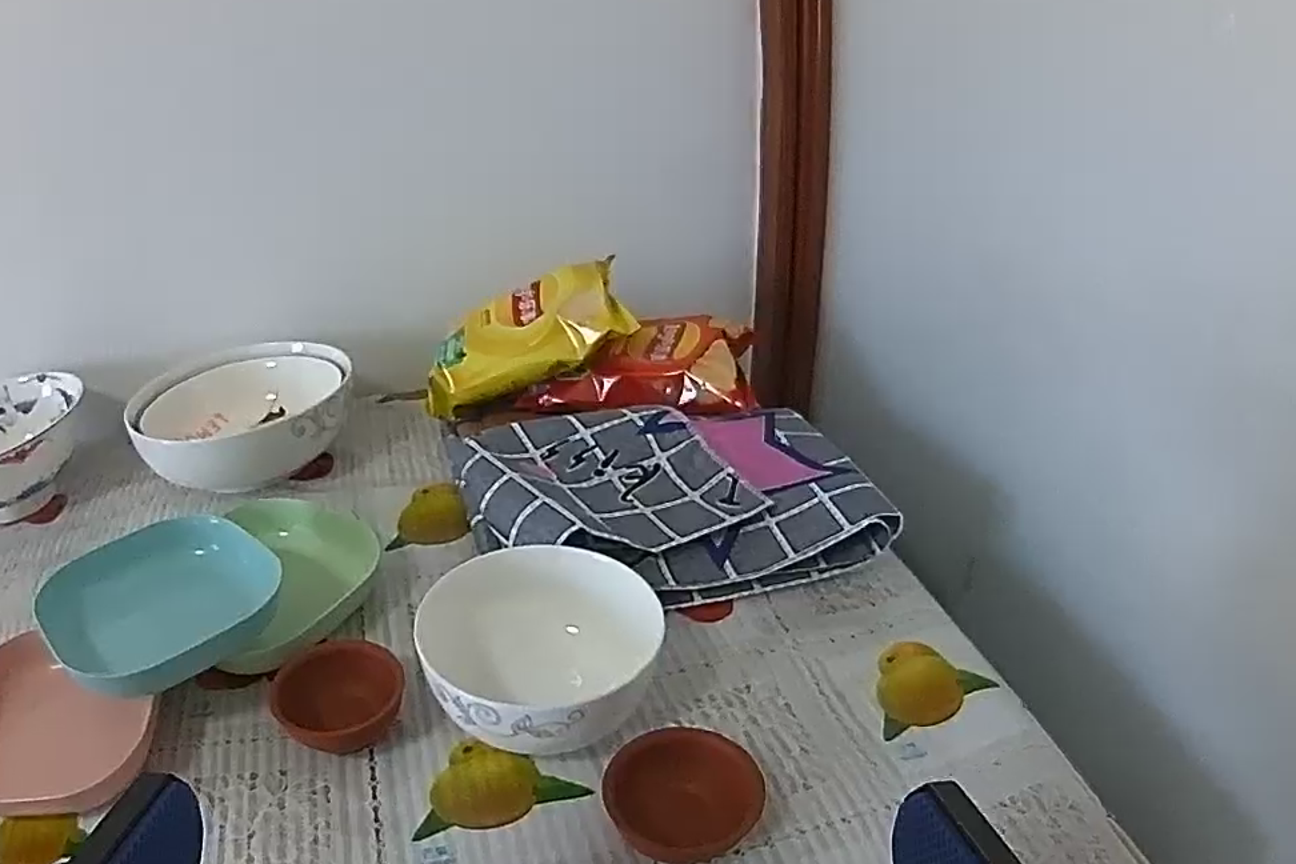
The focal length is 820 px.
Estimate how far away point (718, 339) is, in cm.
64.1
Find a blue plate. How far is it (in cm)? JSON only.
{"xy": [179, 594], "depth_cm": 46.1}
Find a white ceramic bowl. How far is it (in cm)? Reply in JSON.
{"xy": [534, 642], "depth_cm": 43.9}
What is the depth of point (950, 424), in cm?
62.2
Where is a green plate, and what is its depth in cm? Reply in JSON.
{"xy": [327, 551], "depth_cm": 53.7}
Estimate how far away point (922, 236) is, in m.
0.601
